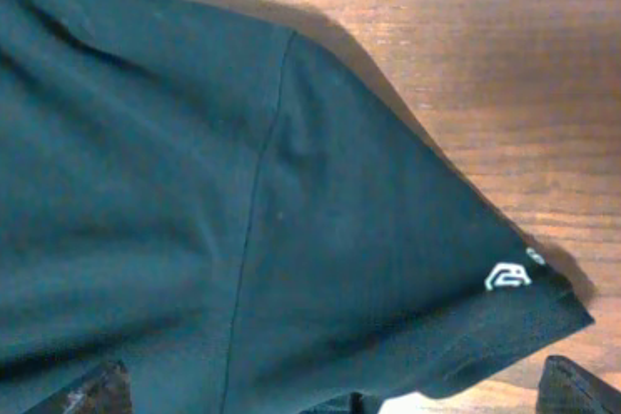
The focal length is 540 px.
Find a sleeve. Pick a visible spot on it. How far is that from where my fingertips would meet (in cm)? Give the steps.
Where the fingertips would meet: pixel (329, 403), depth: about 9.5 cm
Sleeve: pixel (404, 297), depth: about 23.8 cm
Ahead = object depth - fingertip depth = 23.8 - 9.5 = 14.3 cm
Right of the fingertips: about 3.3 cm
Down from the fingertips: about 0.6 cm
Straight-line distance = sqrt(ahead^2 + right^2 + down^2) = sqrt(14.3^2 + 3.3^2 + 0.6^2) = 14.7 cm
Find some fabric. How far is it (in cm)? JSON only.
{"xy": [114, 181], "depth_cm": 26.6}
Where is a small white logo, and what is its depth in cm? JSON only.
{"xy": [508, 274], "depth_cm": 23.3}
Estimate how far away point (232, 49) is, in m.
0.26
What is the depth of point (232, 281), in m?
0.25
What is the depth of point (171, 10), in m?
0.26
